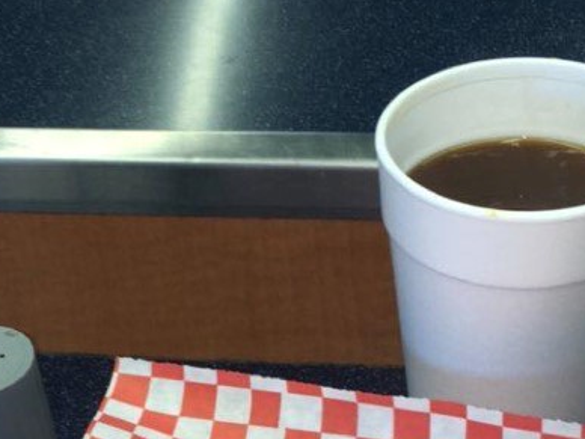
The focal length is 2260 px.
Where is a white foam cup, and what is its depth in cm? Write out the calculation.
Position in the image: (519, 263)
Edges: (499, 405), (539, 56)
Apparent span = sqrt((539 - 499)^2 + (405 - 56)^2) = 351 px
True span ≈ 10.6 cm
Distance from the camera = focal length * true span / apparent span = 2260 * 10.6 / 351 = 68.3 cm
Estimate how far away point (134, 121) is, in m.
0.807
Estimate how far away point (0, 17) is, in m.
0.883
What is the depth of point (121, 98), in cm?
82.2
